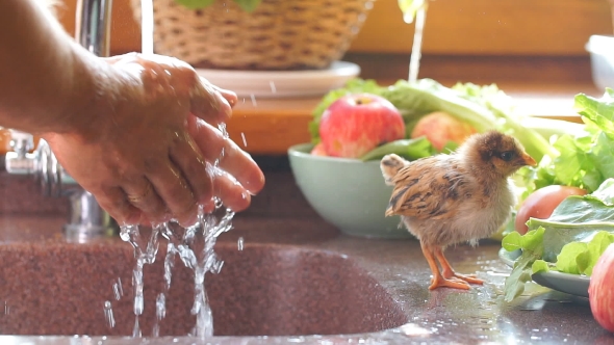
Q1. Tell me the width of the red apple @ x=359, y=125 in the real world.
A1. approx. 0.08 meters

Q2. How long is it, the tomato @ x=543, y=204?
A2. approx. 0.06 meters

